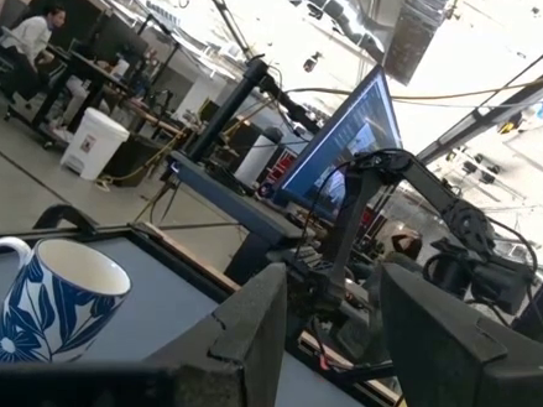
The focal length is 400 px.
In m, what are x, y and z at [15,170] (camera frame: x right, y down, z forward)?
(-1.899, -0.247, 3.092)

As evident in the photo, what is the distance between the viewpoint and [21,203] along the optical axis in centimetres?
264.8

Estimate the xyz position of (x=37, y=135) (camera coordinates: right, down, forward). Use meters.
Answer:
(-2.330, -0.678, 4.151)

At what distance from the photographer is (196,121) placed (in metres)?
4.674

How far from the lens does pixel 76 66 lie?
3916mm

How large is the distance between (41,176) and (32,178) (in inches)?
4.31

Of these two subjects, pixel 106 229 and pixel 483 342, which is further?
pixel 106 229

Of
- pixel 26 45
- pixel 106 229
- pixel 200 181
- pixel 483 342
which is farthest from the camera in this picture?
pixel 26 45

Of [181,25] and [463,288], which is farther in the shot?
[181,25]

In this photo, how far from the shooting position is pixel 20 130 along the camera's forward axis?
157.45 inches

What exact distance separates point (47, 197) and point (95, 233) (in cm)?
264.0

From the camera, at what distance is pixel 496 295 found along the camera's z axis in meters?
0.556

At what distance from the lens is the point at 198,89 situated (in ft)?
15.496

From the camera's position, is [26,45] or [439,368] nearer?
[439,368]

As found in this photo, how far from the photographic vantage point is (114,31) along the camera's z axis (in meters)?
4.153

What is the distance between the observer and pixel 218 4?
447.6cm

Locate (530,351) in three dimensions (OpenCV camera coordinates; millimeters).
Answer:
(39, 23, 58)

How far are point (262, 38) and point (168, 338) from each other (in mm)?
4459

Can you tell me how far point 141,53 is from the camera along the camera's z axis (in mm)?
4249

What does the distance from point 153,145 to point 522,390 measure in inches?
164.76

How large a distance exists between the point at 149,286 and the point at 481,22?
3.381m

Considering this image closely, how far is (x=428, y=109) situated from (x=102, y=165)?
3.205m

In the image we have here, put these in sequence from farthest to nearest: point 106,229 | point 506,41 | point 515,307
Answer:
point 506,41 → point 106,229 → point 515,307
